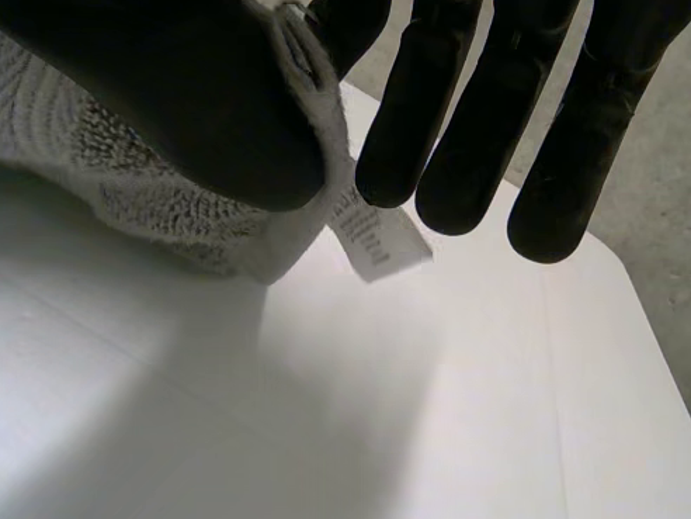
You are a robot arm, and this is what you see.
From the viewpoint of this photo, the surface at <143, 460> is 16.6 cm away.
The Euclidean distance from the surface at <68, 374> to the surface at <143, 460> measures 3.7 cm.
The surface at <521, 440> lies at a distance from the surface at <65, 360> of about 20.2 cm.
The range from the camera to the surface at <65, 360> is 18.1 cm.
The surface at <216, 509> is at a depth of 16.5 cm.
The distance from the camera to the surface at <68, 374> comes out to 17.7 cm.
